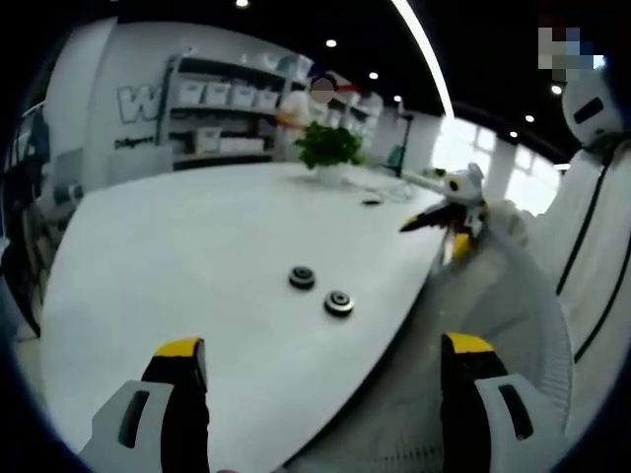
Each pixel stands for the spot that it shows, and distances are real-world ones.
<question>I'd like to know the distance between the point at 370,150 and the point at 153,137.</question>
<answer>444.5 cm</answer>
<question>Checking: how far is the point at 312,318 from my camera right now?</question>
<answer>27.6 cm</answer>
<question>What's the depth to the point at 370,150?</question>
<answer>461.4 cm</answer>
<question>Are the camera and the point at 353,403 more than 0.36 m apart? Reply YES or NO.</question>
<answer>NO</answer>
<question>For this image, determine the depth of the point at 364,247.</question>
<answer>49.1 cm</answer>
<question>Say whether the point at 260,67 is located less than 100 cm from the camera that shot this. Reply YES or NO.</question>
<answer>NO</answer>
